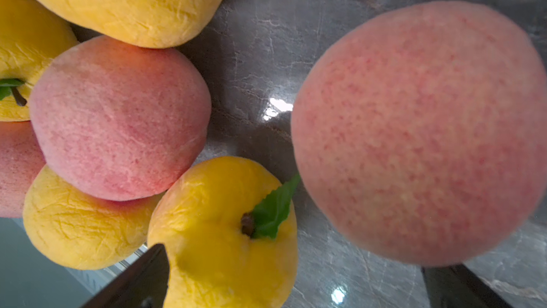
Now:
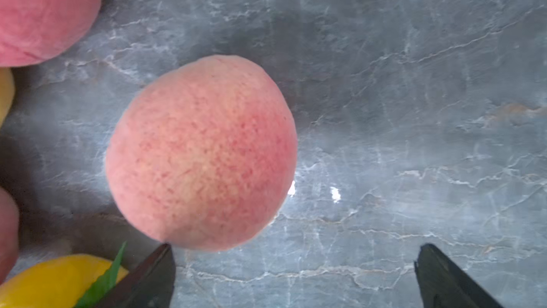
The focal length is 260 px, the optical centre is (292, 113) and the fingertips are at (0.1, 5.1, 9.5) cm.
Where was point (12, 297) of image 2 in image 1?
[208, 179]
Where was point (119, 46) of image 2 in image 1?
out of view
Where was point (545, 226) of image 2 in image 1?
out of view
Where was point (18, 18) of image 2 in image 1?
out of view
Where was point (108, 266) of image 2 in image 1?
[279, 184]
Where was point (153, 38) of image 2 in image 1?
out of view
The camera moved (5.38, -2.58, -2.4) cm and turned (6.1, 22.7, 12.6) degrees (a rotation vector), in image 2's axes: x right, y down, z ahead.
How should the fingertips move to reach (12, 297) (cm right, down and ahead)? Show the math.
Same point in image 1: (208, 179)
Lens distortion: small
Without the rotation = (208, 179) rotated by (-6.1, -22.7, -12.6) degrees = (90, 265)
Disparity in x = 90 - 12 = 78 px
Pixels from centre = 90 - 292 = -202 px
Depth = (focal length * move right - pixels from centre * move ahead) / disparity = (260 * 5.38 - (-202) * (-2.4)) / 78 = (1398.8 - 484.8) / 78 = 914 / 78 = 11.7 cm
Right of the camera: about -12.7 cm
Down from the camera: about 7.8 cm
Offset = (right, down, depth) - fingertips = (-12.7, 7.8, 11.7) - (0.1, 5.1, 9.5) = (-12.8, 2.7, 2.2) cm
Would closing now pinch that exact spot? no
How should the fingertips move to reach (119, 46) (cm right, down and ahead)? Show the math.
Same point in image 1: out of view, so can't triangulate
Depth by eye: about 14.0 cm
Right of the camera: about -9.4 cm
Down from the camera: about -3.4 cm
Offset = (right, down, depth) - fingertips = (-9.4, -3.4, 14.0) - (0.1, 5.1, 9.5) = (-9.5, -8.5, 4.5) cm
Would closing now pinch that exact spot? no
